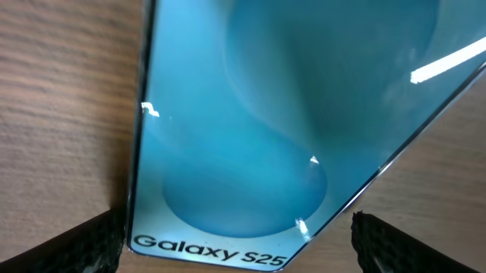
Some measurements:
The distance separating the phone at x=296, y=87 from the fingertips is 59 mm.
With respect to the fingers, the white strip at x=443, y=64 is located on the right.
